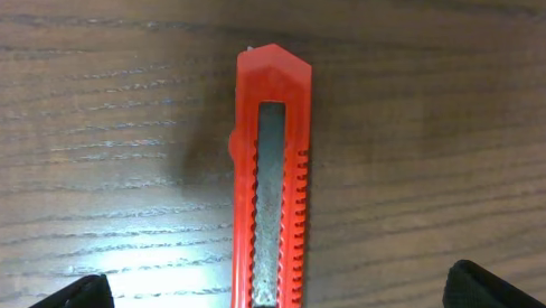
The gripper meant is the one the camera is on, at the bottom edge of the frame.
Measured left/right from the fingertips, the red utility knife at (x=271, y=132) sits 0.002 meters right.
The approach depth from the fingertips to the red utility knife is about 0.042 meters.
To line up on the red utility knife, the camera view shows the gripper should go up.
